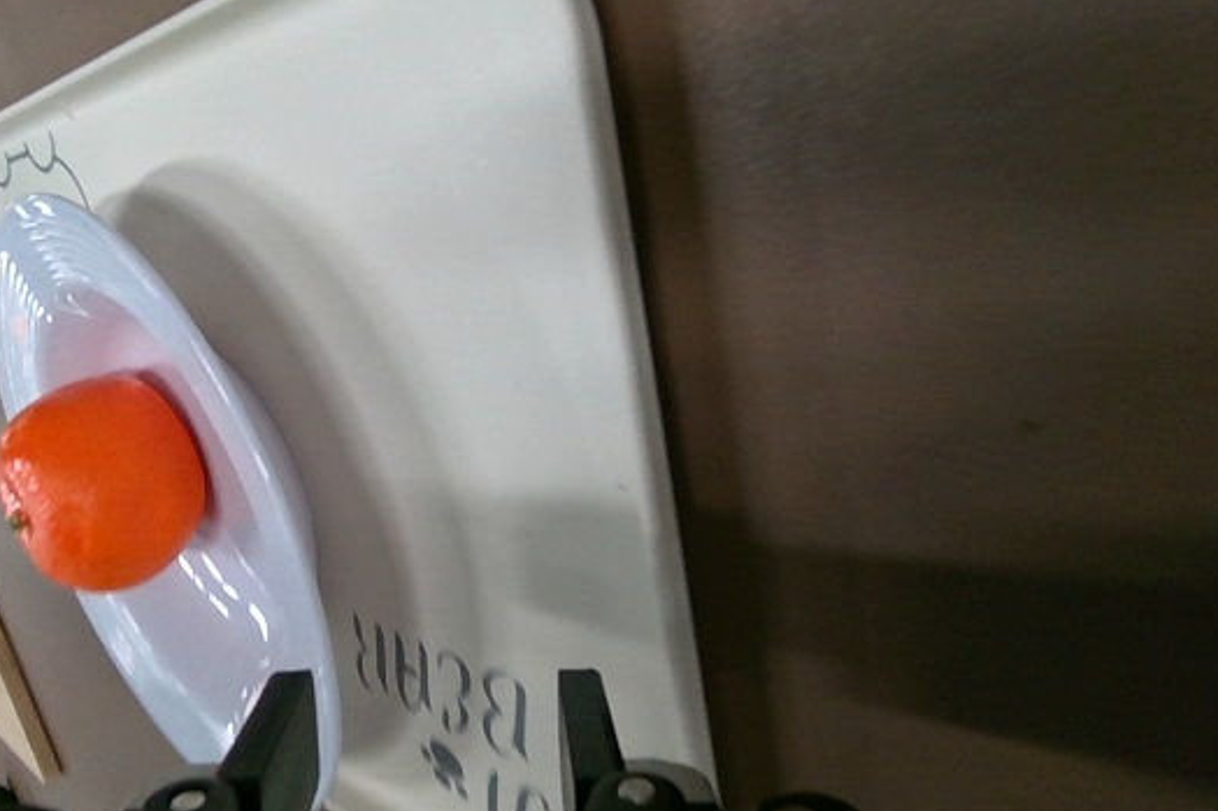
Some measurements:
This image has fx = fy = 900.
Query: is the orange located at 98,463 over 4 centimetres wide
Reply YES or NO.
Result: YES
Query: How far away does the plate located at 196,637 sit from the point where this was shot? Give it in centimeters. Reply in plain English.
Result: Depth: 38.2 centimetres.
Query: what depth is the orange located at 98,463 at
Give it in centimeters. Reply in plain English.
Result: Approximately 29.0 centimetres.
